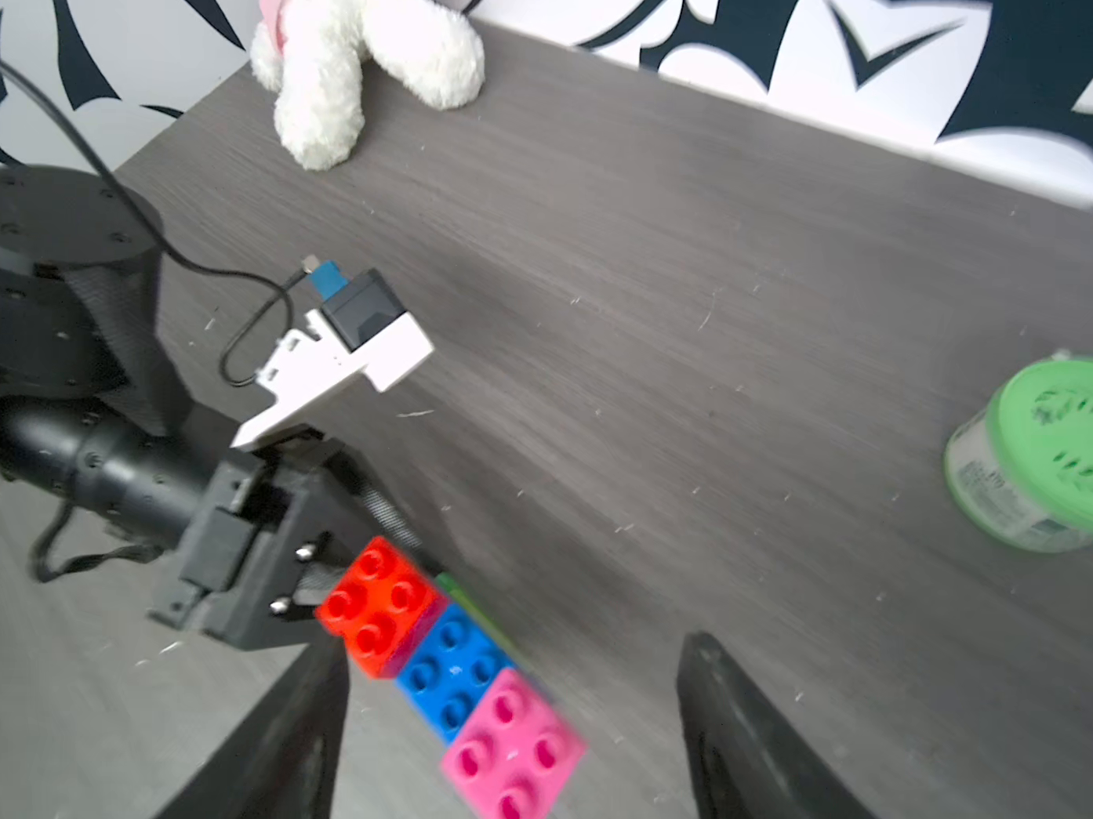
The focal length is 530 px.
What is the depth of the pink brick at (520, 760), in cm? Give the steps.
Real span ≈ 3.2 cm
Edge pixels: (465, 724), (563, 789)
Apparent span = √((563 - 465)² + (789 - 724)²) = 118 px
Depth = focal length · real span / apparent span = 530 · 3.2 / 118 = 14.4 cm
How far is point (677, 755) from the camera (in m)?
0.227
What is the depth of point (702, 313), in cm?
32.9
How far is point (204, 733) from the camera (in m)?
0.265
